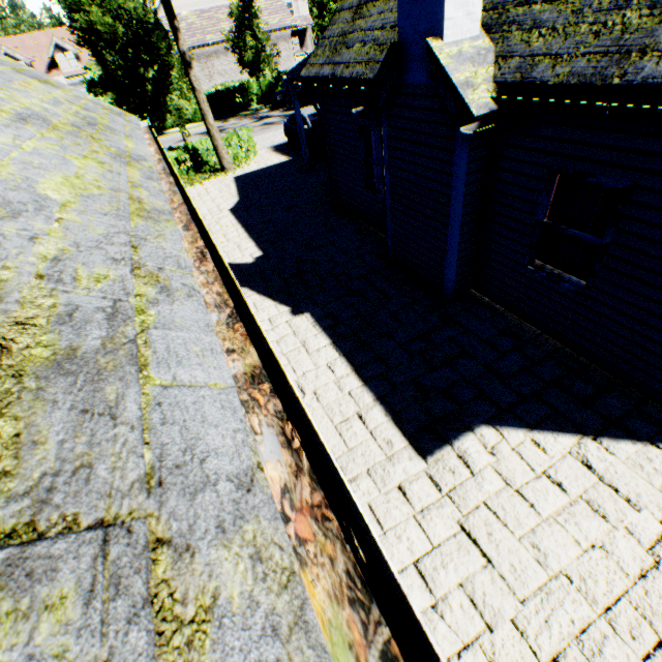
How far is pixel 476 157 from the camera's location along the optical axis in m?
4.96

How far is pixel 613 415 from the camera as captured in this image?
4.38 metres

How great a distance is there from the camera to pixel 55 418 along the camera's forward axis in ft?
2.57

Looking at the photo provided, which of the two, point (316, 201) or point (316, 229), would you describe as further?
point (316, 201)

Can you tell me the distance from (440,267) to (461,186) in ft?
5.25

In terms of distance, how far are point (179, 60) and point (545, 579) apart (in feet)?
73.5

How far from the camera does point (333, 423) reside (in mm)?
4965

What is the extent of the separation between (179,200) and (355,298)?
425cm

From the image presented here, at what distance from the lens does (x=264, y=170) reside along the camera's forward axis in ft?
50.2

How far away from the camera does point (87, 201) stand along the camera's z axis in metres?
2.03

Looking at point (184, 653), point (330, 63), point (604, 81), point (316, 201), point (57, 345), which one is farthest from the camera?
point (316, 201)

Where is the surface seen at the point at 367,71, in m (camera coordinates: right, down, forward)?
(0.73, -5.15, 6.58)

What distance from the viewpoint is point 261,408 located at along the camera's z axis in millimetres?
1342

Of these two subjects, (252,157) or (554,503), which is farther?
(252,157)

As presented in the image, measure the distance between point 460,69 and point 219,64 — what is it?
117 ft

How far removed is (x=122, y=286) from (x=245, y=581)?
123cm

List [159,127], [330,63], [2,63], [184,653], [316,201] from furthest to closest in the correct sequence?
[159,127]
[316,201]
[330,63]
[2,63]
[184,653]

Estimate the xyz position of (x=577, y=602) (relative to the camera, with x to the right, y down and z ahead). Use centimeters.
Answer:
(233, 257, 313)

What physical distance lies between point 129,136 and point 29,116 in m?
1.97

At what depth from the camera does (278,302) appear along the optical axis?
746 centimetres

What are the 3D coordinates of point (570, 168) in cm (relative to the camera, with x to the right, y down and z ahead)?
(299, -204, 414)

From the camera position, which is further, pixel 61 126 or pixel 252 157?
pixel 252 157

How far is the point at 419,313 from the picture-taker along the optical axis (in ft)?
21.1
